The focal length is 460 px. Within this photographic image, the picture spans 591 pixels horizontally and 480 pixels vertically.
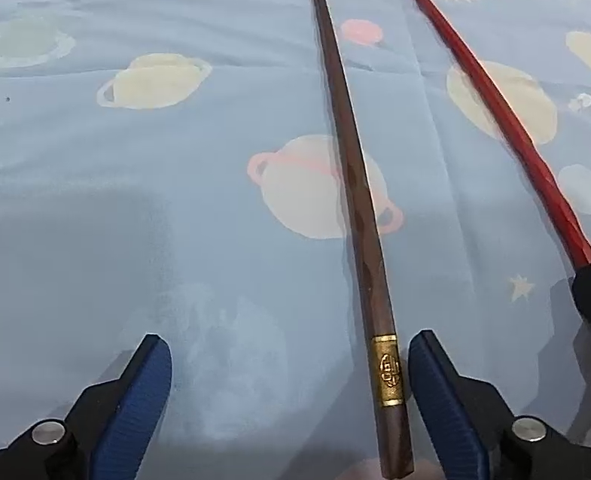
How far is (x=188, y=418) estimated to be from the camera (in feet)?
0.38

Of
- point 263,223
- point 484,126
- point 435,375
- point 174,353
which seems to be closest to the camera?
point 435,375

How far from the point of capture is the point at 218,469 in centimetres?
11.1

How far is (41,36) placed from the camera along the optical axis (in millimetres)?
181

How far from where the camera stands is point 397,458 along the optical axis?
0.11 meters

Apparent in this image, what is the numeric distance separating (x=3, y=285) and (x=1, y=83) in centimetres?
9.9

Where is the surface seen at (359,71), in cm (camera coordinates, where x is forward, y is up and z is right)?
(17.9, 6.9, 2.6)

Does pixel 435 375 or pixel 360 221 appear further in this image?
pixel 360 221

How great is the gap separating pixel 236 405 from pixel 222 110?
104 mm

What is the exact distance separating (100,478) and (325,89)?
0.15 metres

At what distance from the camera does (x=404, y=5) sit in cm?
20.5

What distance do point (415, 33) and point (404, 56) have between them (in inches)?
0.77

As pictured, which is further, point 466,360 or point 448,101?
point 448,101

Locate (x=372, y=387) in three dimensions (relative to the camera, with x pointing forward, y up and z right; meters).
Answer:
(0.123, -0.041, 0.021)

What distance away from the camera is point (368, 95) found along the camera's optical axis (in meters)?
0.17

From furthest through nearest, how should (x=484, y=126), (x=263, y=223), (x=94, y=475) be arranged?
(x=484, y=126) > (x=263, y=223) > (x=94, y=475)

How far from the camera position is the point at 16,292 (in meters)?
0.13

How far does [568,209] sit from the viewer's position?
152 millimetres

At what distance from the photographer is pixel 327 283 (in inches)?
5.39

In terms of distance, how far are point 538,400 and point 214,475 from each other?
97 millimetres

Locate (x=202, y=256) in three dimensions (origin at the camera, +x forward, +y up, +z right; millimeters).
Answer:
(138, -5, -28)

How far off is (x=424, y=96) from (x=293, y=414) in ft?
0.43

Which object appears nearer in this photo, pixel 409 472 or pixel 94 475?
pixel 94 475
